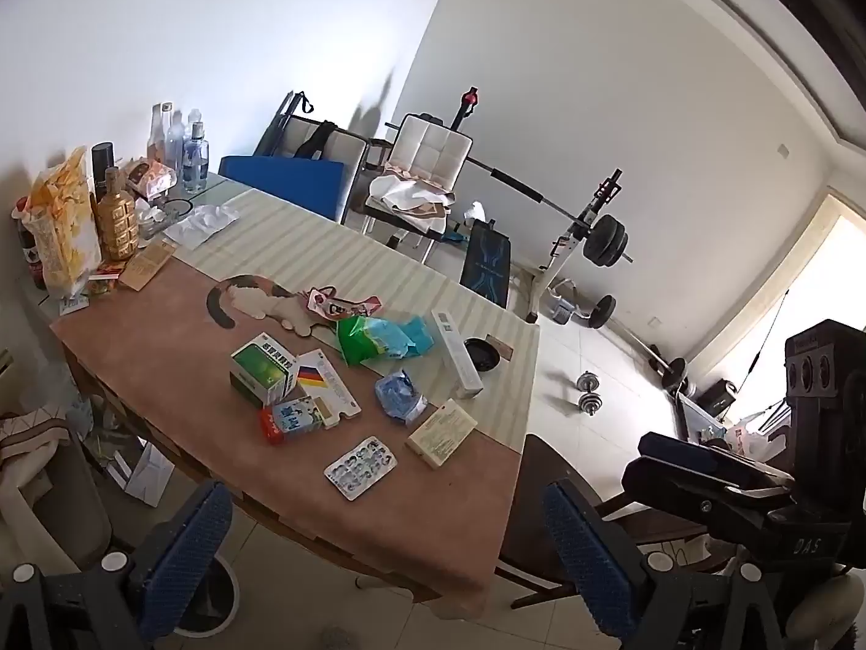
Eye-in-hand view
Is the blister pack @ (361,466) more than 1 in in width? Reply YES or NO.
YES

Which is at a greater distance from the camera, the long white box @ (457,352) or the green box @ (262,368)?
the long white box

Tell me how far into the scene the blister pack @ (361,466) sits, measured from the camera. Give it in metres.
approx. 0.589 m

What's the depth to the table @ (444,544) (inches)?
approx. 21.7 in

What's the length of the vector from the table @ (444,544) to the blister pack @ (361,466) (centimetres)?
approx. 18.5 cm

